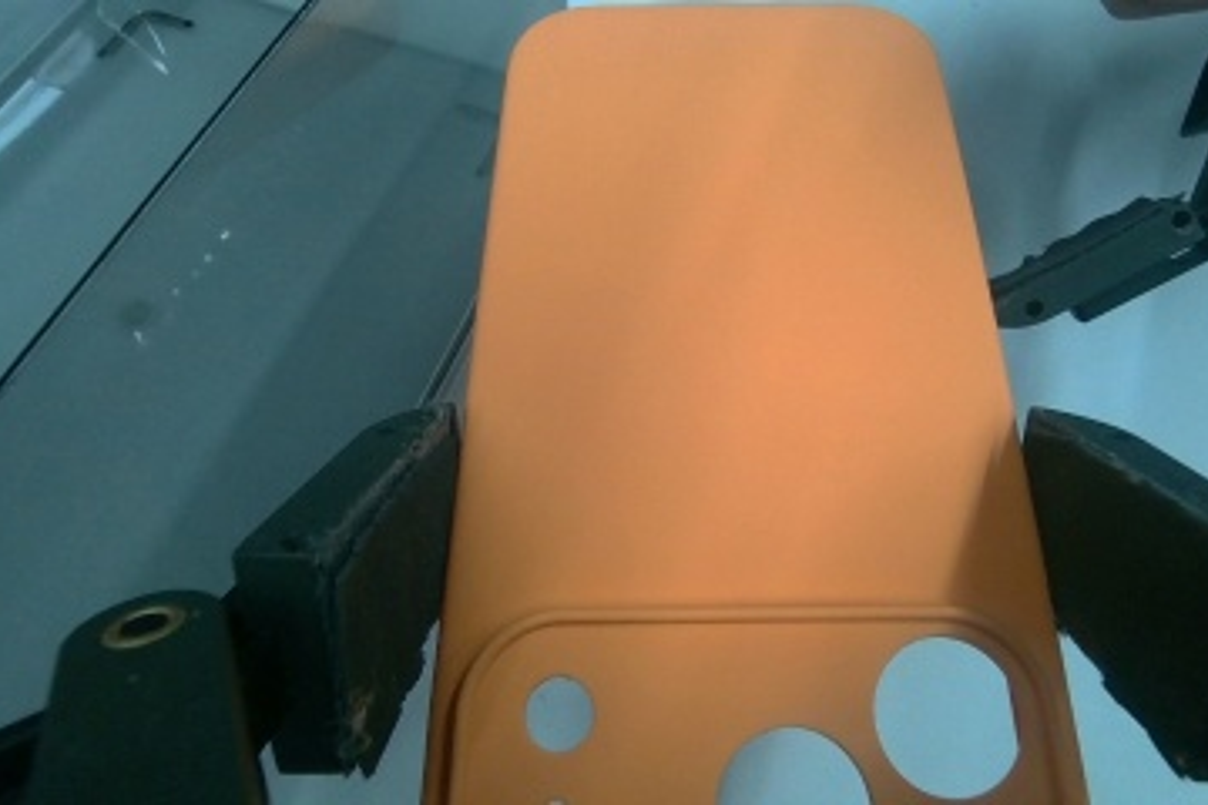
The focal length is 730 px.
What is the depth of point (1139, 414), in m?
0.189
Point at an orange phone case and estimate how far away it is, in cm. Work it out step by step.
Location: (746, 518)
Edge pixels: (468, 405), (1011, 405)
Size in the image = 1011 - 468 = 543 px
Real size ≈ 6.6 cm
Distance = focal length × real size / size in the image = 730 × 6.6 / 543 = 8.9 cm
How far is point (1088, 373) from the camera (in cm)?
19.3
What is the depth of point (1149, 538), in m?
0.069
